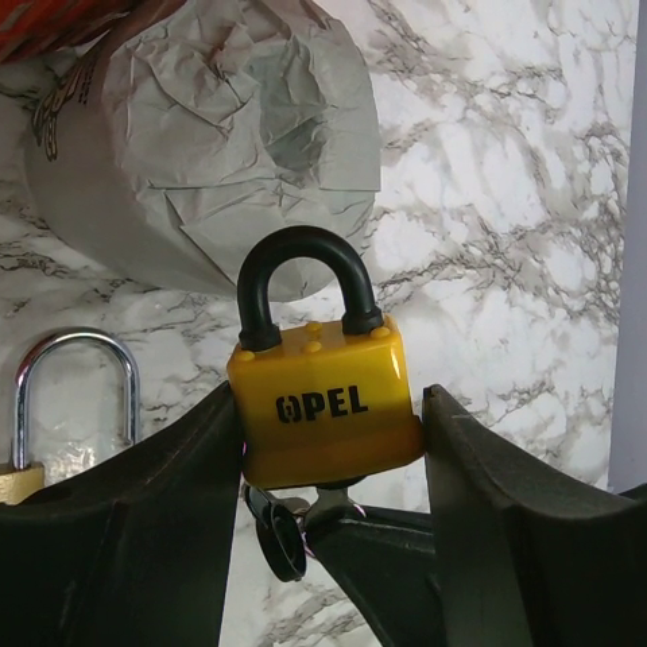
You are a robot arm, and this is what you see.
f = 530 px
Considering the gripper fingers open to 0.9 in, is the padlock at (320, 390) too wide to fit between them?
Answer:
yes
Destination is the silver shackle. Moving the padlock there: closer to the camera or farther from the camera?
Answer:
farther
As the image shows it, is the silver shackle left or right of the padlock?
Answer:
left
